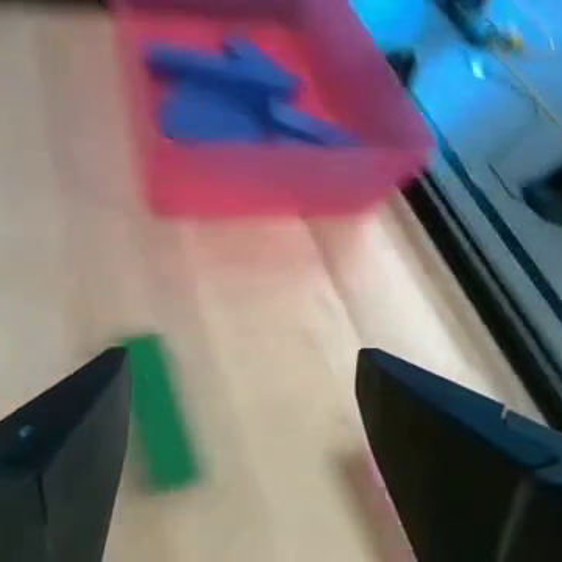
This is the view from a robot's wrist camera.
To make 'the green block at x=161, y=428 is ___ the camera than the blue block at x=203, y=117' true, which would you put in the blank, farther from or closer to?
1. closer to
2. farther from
1
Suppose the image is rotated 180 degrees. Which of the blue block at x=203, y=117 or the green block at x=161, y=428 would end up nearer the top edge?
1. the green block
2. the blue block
1
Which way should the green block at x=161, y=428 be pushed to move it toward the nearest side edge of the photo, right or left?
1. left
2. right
1
